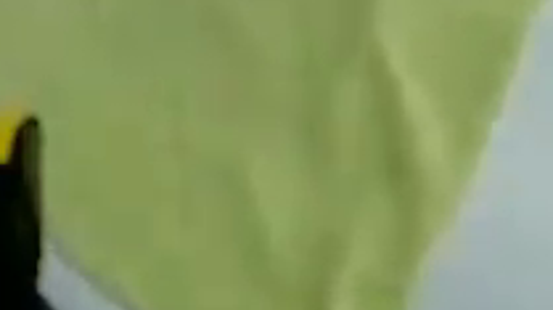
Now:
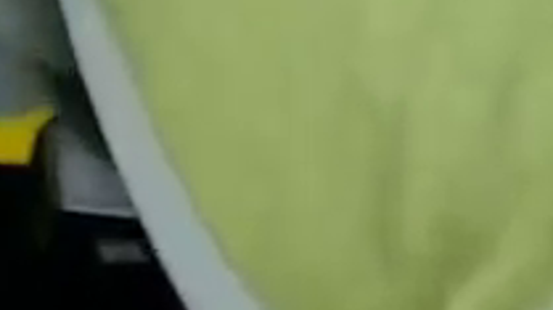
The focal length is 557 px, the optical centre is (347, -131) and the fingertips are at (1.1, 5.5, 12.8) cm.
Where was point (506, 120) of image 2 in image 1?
[325, 146]
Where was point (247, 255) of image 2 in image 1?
out of view
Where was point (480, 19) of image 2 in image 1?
[278, 74]
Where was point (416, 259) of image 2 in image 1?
[294, 281]
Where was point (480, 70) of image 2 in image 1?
[291, 111]
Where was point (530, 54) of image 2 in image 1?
[329, 87]
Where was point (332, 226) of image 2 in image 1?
[217, 272]
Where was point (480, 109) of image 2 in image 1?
[300, 146]
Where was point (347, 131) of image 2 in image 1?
[203, 191]
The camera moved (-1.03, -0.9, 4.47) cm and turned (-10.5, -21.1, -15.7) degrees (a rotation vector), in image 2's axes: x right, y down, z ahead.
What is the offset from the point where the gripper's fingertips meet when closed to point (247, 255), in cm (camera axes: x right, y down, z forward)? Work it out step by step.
Match in image 1: out of view, so can't triangulate
Depth ~ 14.4 cm
Right of the camera ~ -3.2 cm
Down from the camera ~ 12.3 cm
From the fingertips = (right, down, depth) - fingertips = (-3.2, 12.3, 14.4) - (1.1, 5.5, 12.8) = (-4.3, 6.8, 1.6) cm
Would closing now pinch that exact spot? no
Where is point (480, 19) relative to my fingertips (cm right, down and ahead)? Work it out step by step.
Match in image 1: (278, 74)
Lens distortion: large, but it has little effect on this depth
Corrected for the turn = (278, 74) rotated by (10.5, 21.1, 15.7) degrees = (445, -32)
Parallax in y = -32 - 19 = -51 px
Pixels from centre = -32 - (-131) = 99 px
Depth = (focal length * move down - pixels from centre * move ahead) / parallax = (557 * (-0.9) - 99 * 4.47) / (-51) = (-501.3 - 442.53) / (-51) = -943.83 / (-51) = 18.5 cm
Right of the camera ~ 4.6 cm
Down from the camera ~ 5.2 cm
From the fingertips = (right, down, depth) - fingertips = (4.6, 5.2, 18.5) - (1.1, 5.5, 12.8) = (3.5, -0.3, 5.7) cm
Would closing now pinch that exact spot? no
